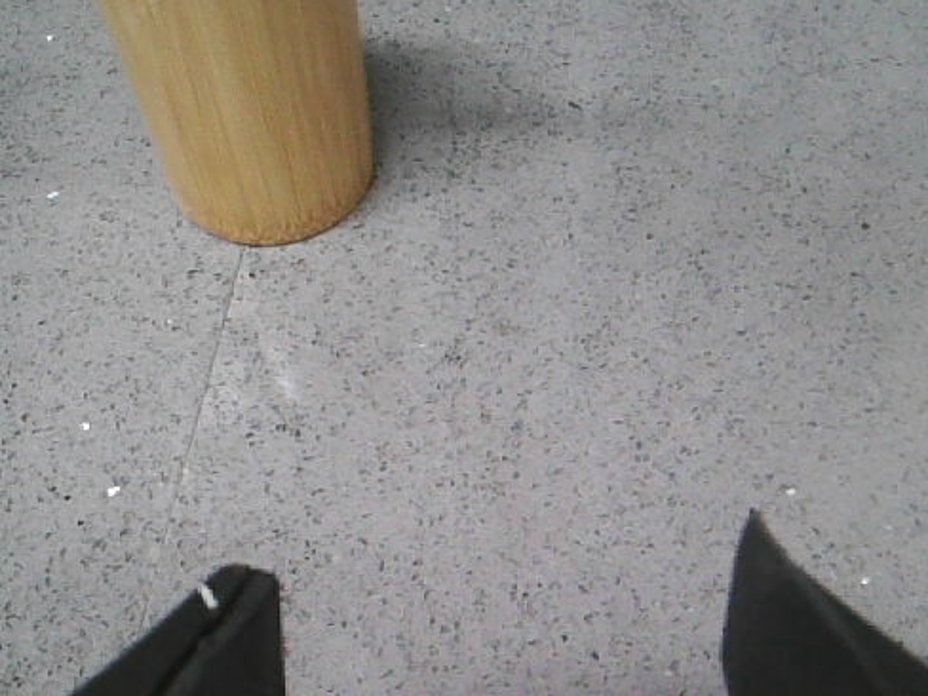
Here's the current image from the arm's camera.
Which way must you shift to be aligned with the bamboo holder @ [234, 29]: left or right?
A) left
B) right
A) left
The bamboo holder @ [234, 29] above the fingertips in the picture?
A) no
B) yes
B) yes
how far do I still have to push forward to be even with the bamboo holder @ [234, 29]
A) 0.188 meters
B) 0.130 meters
A) 0.188 meters
